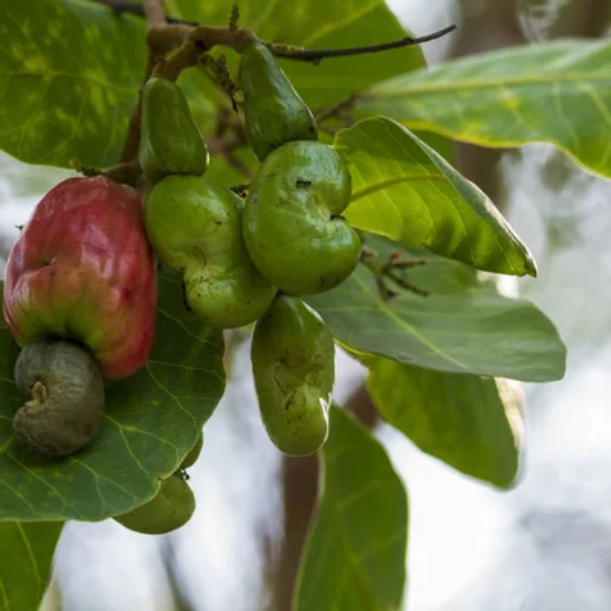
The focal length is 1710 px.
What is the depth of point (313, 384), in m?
0.437
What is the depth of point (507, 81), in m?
0.590
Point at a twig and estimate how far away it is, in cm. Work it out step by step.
Pixel: (235, 42)
Edge pixels: (147, 69), (455, 26)
Span in the image = √((455 − 147)² + (69 − 26)²) = 311 px
True span ≈ 8.5 cm
Distance = focal length × true span ÷ span in the image = 1710 × 8.5 ÷ 311 = 46.7 cm
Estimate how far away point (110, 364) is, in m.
0.423
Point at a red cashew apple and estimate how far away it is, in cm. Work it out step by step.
Pixel: (86, 274)
Edge pixels: (71, 179), (104, 378)
Span in the image = √((104 − 71)² + (378 − 179)²) = 202 px
True span ≈ 5.0 cm
Distance = focal length × true span ÷ span in the image = 1710 × 5.0 ÷ 202 = 42.3 cm
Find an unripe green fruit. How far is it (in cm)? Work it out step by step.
Pixel: (294, 375)
Edge pixels: (287, 295), (300, 455)
Span in the image = √((300 − 287)² + (455 − 295)²) = 161 px
True span ≈ 4.1 cm
Distance = focal length × true span ÷ span in the image = 1710 × 4.1 ÷ 161 = 43.5 cm
